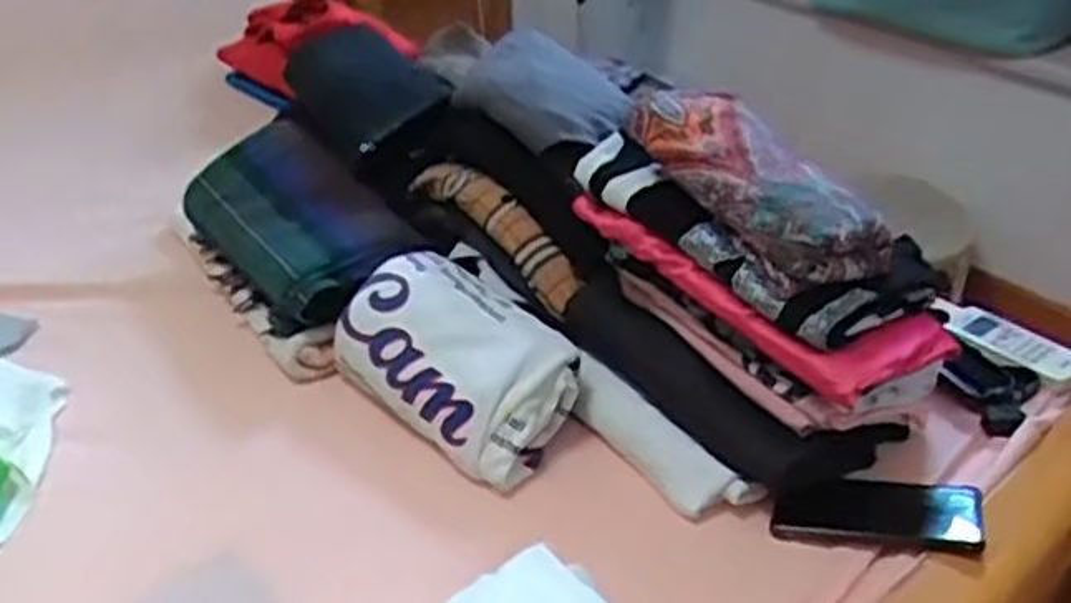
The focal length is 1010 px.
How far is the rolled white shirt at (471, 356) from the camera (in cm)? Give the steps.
Edge pixels: (354, 295), (556, 433)
Actual size parallel to the image plane ≈ 23.3 cm
Size in pixels = √((556 - 354)² + (433 - 295)²) = 245 px
Depth = focal length × actual size / size in pixels = 1010 × 23.3 / 245 = 96.1 cm
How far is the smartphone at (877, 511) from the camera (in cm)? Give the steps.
Edge pixels: (774, 505), (984, 520)
Actual size parallel to the image plane ≈ 17.5 cm
Size in pixels = √((984 - 774)² + (520 - 505)²) = 211 px
Depth = focal length × actual size / size in pixels = 1010 × 17.5 / 211 = 83.8 cm
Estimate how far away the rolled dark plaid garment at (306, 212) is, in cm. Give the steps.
Edge pixels: (223, 151), (348, 303)
Actual size parallel to the image plane ≈ 21.7 cm
Size in pixels = √((348 - 223)² + (303 - 151)²) = 197 px
Depth = focal length × actual size / size in pixels = 1010 × 21.7 / 197 = 111.3 cm
